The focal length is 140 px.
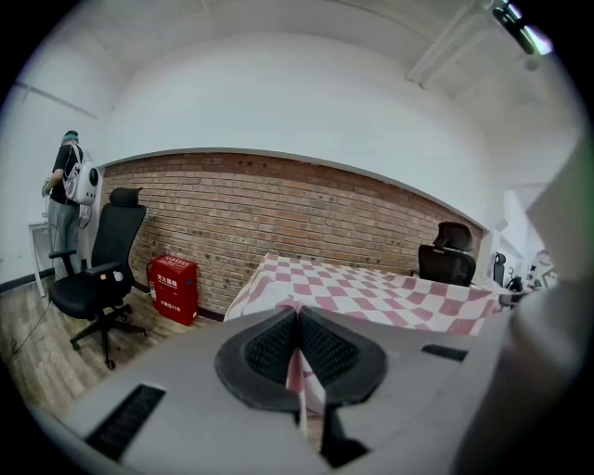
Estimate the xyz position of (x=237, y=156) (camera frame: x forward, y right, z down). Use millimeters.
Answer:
(913, -439, -596)

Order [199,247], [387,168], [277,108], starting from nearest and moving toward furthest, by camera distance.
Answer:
[277,108] < [387,168] < [199,247]

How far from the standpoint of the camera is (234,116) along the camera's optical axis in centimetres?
75.8

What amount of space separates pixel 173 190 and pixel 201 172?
0.312 m

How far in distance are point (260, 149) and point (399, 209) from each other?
117.6cm

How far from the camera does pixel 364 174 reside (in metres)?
0.902

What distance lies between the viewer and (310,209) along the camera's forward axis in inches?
38.80

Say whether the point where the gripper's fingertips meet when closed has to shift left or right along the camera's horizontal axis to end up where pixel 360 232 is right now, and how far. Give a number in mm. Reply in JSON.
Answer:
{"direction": "right", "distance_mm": 489}

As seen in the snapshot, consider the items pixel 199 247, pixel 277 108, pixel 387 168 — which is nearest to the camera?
pixel 277 108

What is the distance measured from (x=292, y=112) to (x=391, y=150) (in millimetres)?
770

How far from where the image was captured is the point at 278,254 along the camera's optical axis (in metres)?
1.009

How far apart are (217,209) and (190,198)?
0.264 m

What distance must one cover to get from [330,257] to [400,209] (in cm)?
73.7

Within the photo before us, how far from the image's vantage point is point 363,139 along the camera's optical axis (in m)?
0.822

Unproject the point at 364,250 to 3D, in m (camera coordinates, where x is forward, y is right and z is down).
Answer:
(1.041, 0.539, 0.117)

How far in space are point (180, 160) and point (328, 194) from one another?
1.244 meters

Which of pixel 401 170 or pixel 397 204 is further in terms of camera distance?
pixel 397 204

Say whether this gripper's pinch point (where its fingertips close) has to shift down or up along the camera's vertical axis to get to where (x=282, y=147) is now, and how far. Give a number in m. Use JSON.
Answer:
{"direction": "up", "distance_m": 0.625}

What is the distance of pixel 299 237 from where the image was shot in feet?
3.293

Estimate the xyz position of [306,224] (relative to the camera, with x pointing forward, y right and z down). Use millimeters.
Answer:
(996, 75, -88)

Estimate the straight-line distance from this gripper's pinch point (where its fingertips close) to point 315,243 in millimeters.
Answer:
914

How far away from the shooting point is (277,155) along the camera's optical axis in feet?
2.771

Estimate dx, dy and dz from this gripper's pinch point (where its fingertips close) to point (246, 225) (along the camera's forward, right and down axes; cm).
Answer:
(86.5, -36.7, -12.8)

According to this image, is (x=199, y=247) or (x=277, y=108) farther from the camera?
(x=199, y=247)

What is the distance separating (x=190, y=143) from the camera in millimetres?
767

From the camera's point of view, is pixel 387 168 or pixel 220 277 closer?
pixel 387 168

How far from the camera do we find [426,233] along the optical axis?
1059mm
